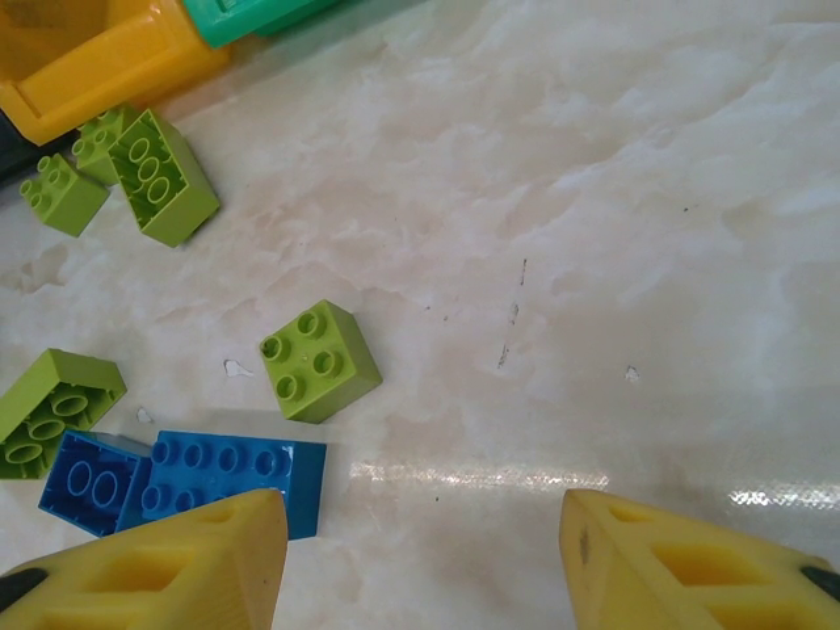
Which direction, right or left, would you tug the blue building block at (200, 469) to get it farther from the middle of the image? Left.
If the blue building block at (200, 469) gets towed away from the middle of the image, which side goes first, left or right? Left.
